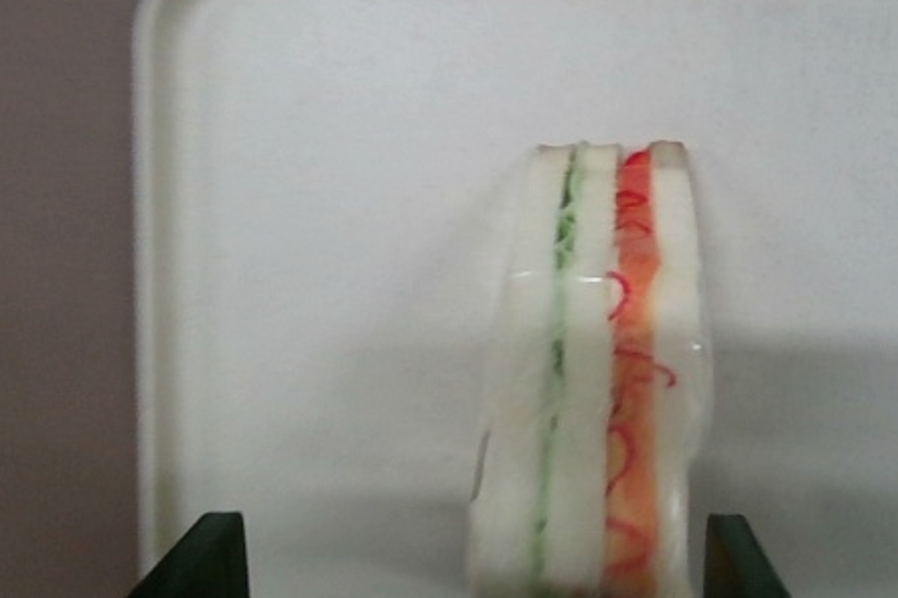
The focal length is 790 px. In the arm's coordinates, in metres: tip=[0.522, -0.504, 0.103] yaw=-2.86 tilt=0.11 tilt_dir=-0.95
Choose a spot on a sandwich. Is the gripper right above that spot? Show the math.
Sandwich: at (586, 408)
Going straight down, the gripper lands at: (486, 509)
Gap right in the image ≈ 0.022 m
Gap up in the image ≈ 0.020 m
Image right, in the arm's axes = (cos(yaw), sin(yaw)) = (cos(-2.86), sin(-2.86)) = (-0.961, -0.278)
Image up, in the arm's axes = (-sin(yaw), cos(yaw)) = (0.278, -0.961)
Move = gap right × image right + gap up × image up = 0.022 × (-0.961, -0.278) + 0.020 × (0.278, -0.961) = (-0.016, -0.025) m
Target = tip + move = (0.522, -0.504) + (-0.016, -0.025) = (0.506, -0.529) m
Distance to move = √((-0.016)² + (-0.025)²) = 0.030 m
Lined up (within 0.02 m)? 0.030 ≥ 0.02, so no
